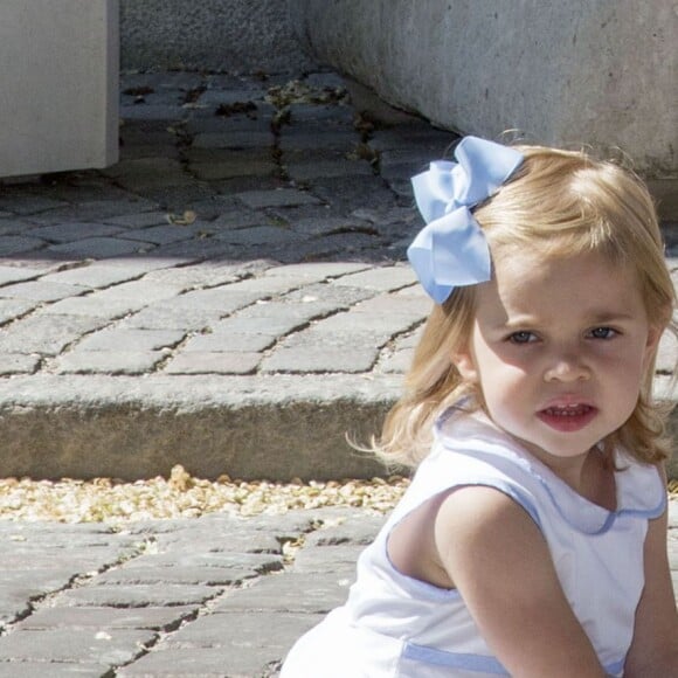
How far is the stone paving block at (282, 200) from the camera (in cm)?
1080.6
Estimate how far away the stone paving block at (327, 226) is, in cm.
1002.2
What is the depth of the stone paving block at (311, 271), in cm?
878.4
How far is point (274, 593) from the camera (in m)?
4.95
